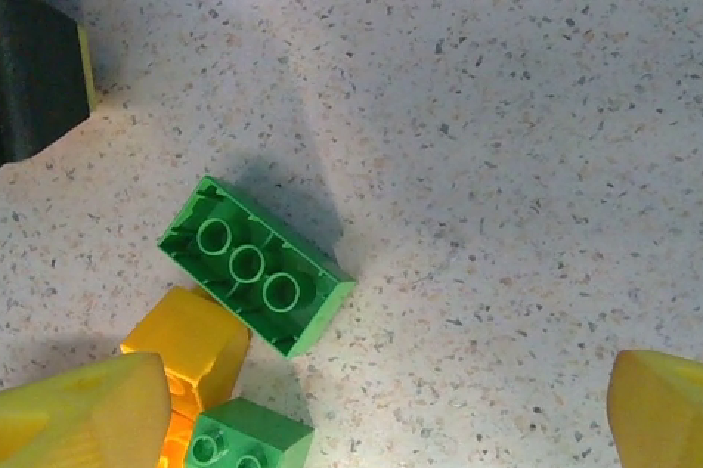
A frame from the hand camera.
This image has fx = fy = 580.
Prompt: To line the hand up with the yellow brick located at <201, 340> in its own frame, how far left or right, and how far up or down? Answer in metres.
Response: left 0.062m, down 0.067m

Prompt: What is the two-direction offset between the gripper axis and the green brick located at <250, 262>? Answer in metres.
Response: left 0.048m, down 0.050m

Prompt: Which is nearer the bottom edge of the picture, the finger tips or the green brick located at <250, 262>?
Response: the finger tips

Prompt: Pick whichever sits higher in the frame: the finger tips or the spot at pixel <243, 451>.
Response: the finger tips

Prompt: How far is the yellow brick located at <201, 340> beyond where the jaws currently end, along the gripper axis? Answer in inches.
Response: 3.2in

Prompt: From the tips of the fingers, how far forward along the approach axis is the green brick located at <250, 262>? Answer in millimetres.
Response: 103mm

